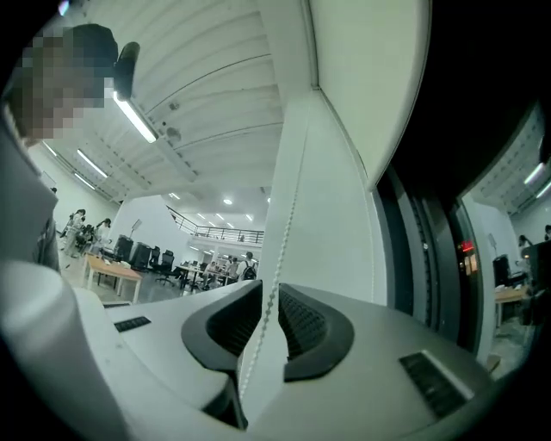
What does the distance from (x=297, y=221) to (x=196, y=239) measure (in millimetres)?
4475

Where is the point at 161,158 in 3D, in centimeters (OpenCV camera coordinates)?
(-189.2, -103.9, 170.1)

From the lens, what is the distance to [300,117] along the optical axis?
1.487ft

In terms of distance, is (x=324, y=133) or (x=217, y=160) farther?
(x=217, y=160)

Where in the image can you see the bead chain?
(290, 216)

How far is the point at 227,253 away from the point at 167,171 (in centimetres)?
269.5

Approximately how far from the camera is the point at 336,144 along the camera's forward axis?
13.17 inches

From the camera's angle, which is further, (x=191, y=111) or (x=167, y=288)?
(x=167, y=288)

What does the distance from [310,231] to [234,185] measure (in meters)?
1.800

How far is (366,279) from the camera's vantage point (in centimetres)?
18.4

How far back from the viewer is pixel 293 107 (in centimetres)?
52.2

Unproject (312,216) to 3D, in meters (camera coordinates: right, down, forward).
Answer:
(0.082, -0.005, 0.261)

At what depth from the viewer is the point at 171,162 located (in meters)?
1.613

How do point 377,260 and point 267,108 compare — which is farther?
point 267,108

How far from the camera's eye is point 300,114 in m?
0.464

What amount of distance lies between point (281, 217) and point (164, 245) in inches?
185.33

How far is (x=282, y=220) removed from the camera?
27.3 cm

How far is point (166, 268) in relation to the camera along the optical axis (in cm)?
321.2
